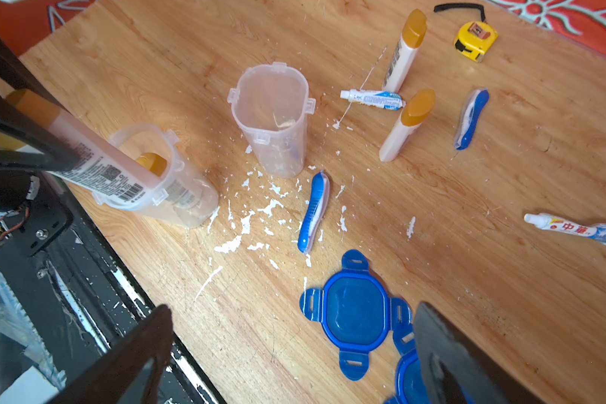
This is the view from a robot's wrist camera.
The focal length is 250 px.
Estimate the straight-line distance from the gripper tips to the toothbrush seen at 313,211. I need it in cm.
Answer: About 24.5 centimetres straight-line.
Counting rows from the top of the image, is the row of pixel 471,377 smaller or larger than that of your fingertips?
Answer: The row number is larger for pixel 471,377.
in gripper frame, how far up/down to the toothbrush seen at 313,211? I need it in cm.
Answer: It's 10.6 centimetres down.
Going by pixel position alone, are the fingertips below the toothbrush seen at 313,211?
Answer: Yes.
